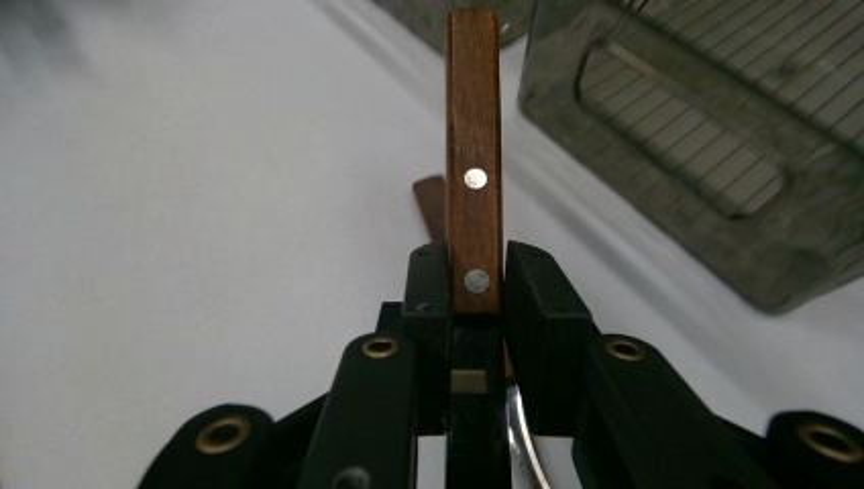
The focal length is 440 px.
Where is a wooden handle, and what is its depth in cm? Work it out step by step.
Location: (471, 25)
Edges: (450, 161), (501, 160)
Span in pixels = √((501 - 450)² + (161 - 160)²) = 51 px
True span ≈ 1.1 cm
Depth = focal length · true span / span in pixels = 440 · 1.1 / 51 = 9.5 cm
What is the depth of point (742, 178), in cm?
20.1
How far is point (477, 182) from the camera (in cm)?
9.3
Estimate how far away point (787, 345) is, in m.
0.17
